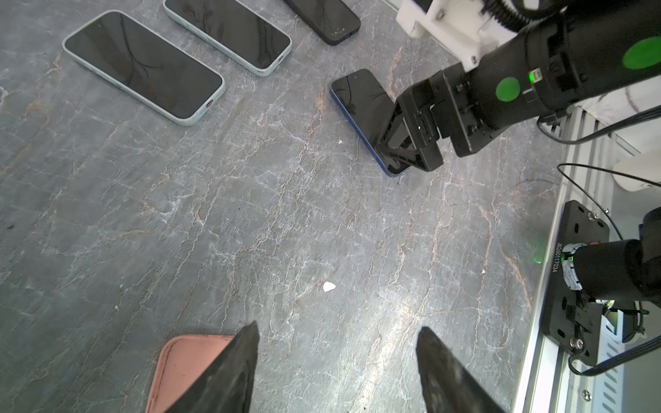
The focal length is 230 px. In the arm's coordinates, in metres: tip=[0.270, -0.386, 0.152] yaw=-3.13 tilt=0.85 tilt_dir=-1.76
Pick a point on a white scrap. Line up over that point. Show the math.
White scrap: pixel (329, 286)
Spot straight below the gripper: (303, 314)
Gap right in the image ≈ 0.026 m
Gap up in the image ≈ 0.025 m
Image right, in the arm's axes = (cos(yaw), sin(yaw)) = (cos(-3.13), sin(-3.13)) = (-1.000, -0.012)
Image up, in the arm's axes = (-sin(yaw), cos(yaw)) = (0.012, -1.000)
Move = gap right × image right + gap up × image up = 0.026 × (-1.000, -0.012) + 0.025 × (0.012, -1.000) = (-0.026, -0.025) m
New position = tip + move = (0.270, -0.386) + (-0.026, -0.025) = (0.244, -0.411) m
Length of the move = √((-0.026)² + (-0.025)²) = 0.036 m
Already lined up (within 0.02 m)? 0.036 ≥ 0.02, so no
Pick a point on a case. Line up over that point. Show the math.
Case: pixel (186, 365)
Spot straight below the gripper: (303, 314)
Gap right in the image ≈ -0.094 m
Gap up in the image ≈ -0.034 m
Image right, in the arm's axes = (cos(yaw), sin(yaw)) = (cos(-3.13), sin(-3.13)) = (-1.000, -0.012)
Image up, in the arm's axes = (-sin(yaw), cos(yaw)) = (0.012, -1.000)
Move = gap right × image right + gap up × image up = -0.094 × (-1.000, -0.012) + (-0.034) × (0.012, -1.000) = (0.094, 0.035) m
New position = tip + move = (0.270, -0.386) + (0.094, 0.035) = (0.364, -0.351) m
Length of the move = √(0.094² + 0.035²) = 0.100 m
Already lined up (within 0.02 m)? 0.100 ≥ 0.02, so no
